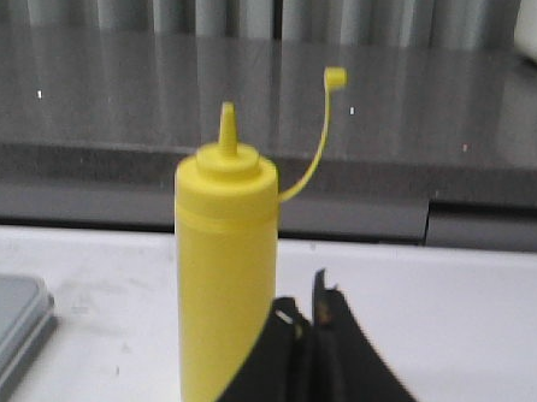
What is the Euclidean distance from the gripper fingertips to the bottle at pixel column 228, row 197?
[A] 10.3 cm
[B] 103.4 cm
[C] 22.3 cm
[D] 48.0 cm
C
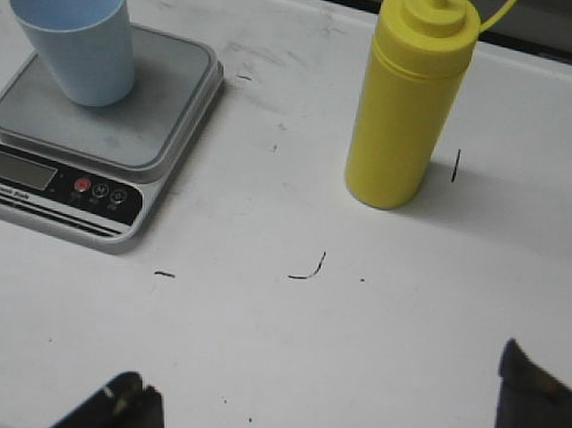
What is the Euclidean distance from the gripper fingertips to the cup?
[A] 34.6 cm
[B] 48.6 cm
A
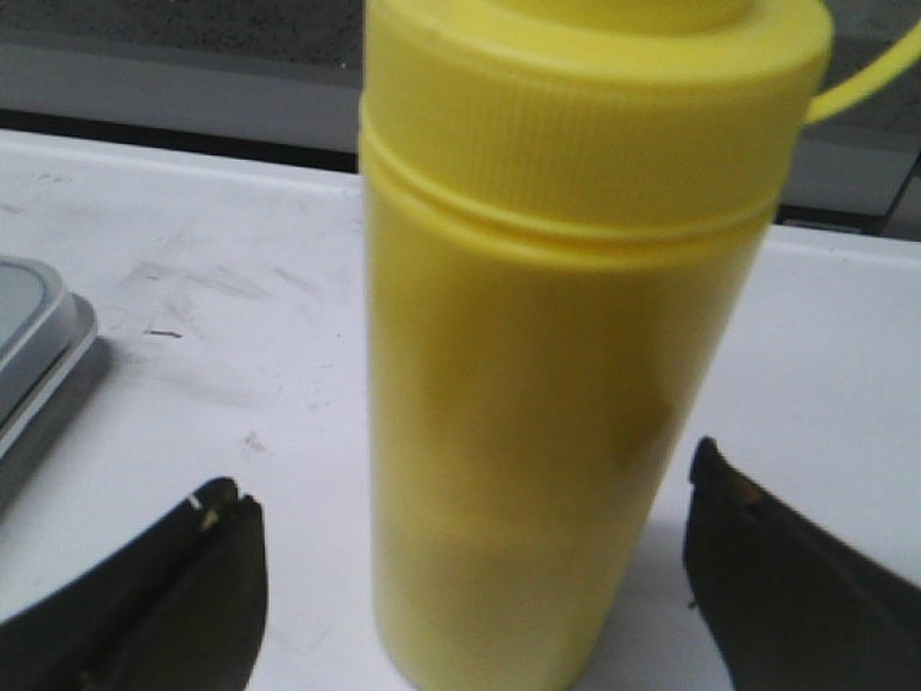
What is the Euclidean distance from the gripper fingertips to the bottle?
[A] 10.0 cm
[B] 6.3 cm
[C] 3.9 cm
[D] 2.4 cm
B
